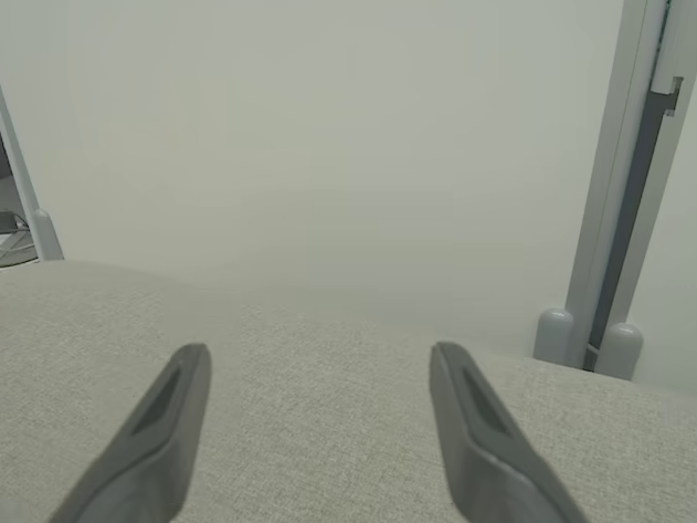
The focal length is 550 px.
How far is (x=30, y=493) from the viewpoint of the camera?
259 millimetres

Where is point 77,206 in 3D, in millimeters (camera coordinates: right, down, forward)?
(-515, -105, 1015)

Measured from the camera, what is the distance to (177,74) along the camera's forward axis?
2.576 feet

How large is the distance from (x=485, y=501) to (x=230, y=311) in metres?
0.387

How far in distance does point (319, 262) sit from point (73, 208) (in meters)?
0.542

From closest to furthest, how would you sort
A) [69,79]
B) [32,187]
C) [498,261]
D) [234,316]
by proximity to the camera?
[234,316]
[498,261]
[69,79]
[32,187]

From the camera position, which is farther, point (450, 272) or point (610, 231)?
point (450, 272)

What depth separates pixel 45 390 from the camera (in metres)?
0.338

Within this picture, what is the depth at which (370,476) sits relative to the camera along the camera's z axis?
0.270 meters

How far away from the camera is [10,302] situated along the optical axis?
466 mm

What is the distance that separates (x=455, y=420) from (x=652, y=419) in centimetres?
29.1

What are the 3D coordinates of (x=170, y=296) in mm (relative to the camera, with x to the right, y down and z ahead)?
(-159, 31, 476)

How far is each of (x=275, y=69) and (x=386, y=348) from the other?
18.09 inches

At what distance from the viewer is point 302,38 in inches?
26.79

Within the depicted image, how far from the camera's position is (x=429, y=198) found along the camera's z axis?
2.263ft

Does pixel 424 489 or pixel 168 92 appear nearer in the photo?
pixel 424 489

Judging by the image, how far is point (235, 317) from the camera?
0.436 m

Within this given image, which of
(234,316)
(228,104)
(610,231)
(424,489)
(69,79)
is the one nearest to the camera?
(424,489)

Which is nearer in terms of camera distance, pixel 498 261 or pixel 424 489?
pixel 424 489

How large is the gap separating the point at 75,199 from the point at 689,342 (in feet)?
3.265

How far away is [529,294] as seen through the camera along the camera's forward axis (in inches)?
26.84

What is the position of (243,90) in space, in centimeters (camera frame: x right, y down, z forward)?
(-14.3, -22.9, 74.7)

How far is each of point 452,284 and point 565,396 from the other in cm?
38.4
